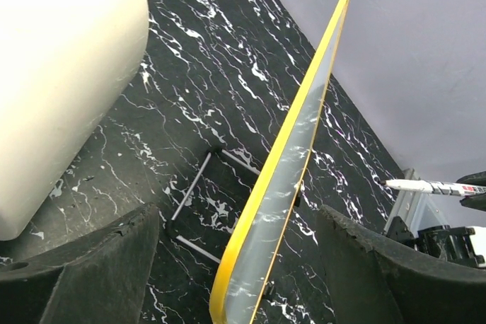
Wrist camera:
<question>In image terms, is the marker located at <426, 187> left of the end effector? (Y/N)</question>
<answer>N</answer>
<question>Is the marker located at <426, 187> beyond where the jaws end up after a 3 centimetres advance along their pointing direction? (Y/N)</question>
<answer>Y</answer>
